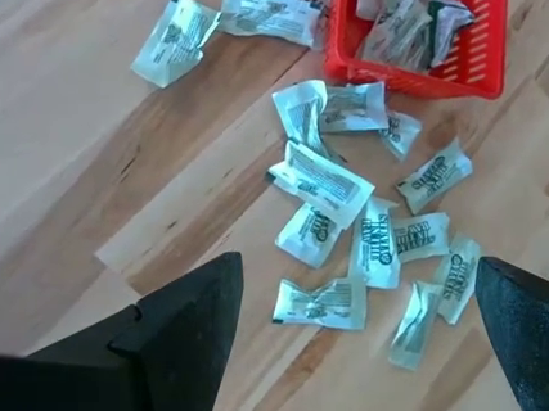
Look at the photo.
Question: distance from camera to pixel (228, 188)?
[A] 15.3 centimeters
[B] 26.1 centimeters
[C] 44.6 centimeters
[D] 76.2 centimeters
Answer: [B] 26.1 centimeters

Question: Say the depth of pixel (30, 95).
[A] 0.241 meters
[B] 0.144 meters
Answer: [A] 0.241 meters

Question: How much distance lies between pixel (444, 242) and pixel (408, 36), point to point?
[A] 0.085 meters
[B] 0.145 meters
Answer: [B] 0.145 meters

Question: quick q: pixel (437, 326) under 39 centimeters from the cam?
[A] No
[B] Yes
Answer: [B] Yes

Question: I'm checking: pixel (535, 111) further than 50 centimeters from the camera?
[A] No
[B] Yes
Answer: [A] No

